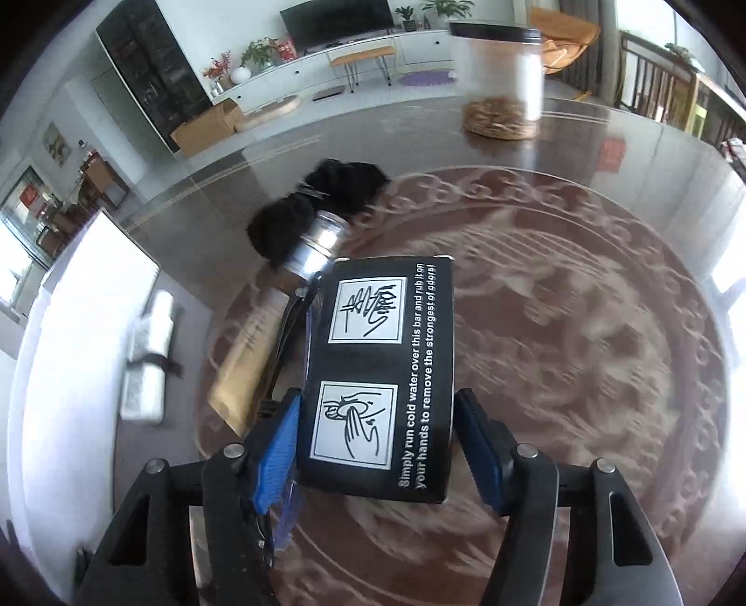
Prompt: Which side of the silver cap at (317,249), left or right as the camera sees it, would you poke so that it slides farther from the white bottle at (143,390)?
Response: Left.

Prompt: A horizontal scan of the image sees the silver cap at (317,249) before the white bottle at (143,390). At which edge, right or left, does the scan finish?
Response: Left.

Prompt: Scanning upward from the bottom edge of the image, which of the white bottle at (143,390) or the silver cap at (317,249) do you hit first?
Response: The white bottle.

